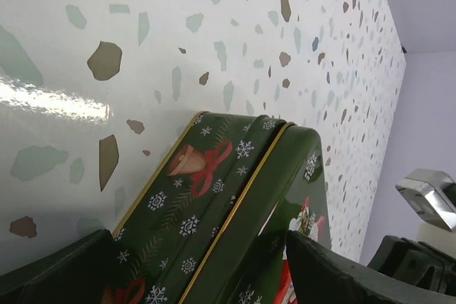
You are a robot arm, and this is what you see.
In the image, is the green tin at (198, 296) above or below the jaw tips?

below

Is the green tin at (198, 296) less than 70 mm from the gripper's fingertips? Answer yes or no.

yes

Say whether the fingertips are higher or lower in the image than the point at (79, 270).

higher

